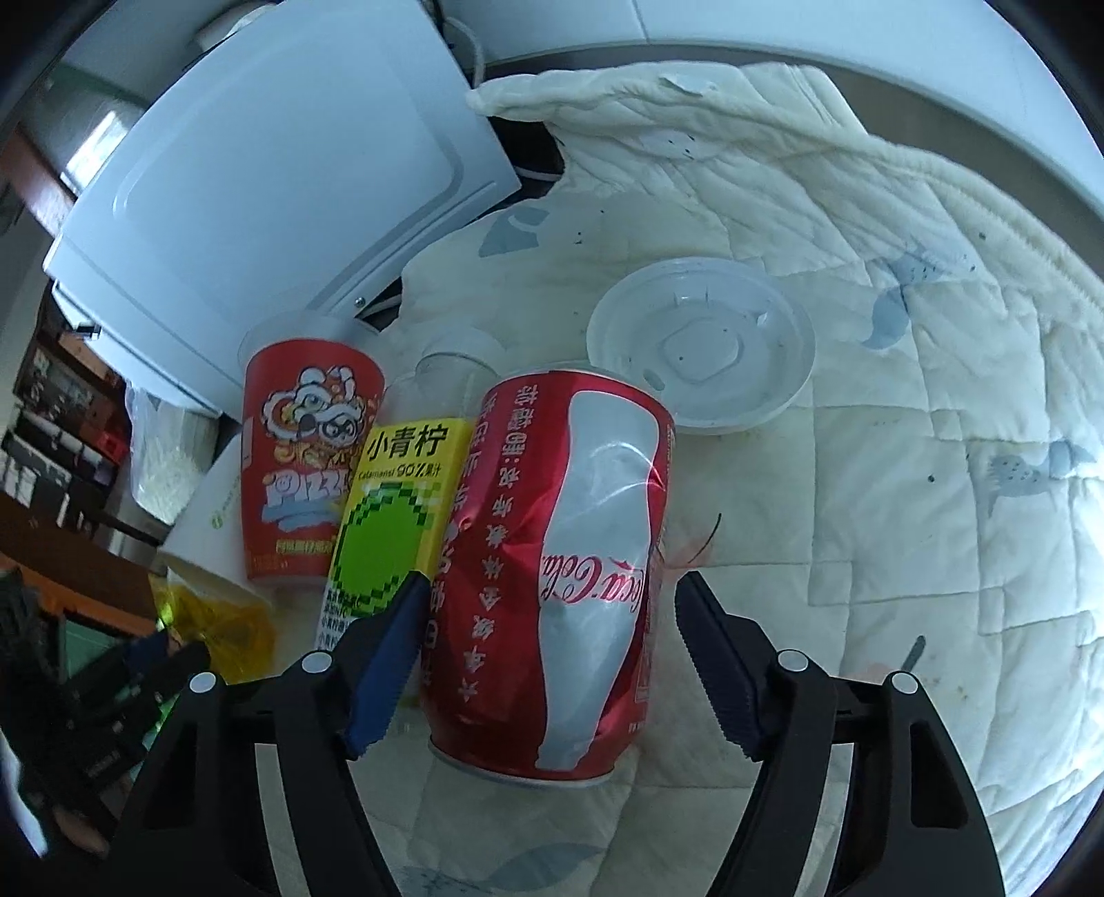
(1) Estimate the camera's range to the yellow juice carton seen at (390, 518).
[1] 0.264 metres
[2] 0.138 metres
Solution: [2] 0.138 metres
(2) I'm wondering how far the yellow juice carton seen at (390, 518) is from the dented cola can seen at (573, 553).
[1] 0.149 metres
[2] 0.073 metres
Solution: [2] 0.073 metres
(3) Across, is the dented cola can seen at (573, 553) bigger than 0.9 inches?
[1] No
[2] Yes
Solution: [2] Yes
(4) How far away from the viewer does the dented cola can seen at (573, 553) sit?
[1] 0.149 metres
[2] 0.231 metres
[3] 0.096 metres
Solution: [3] 0.096 metres
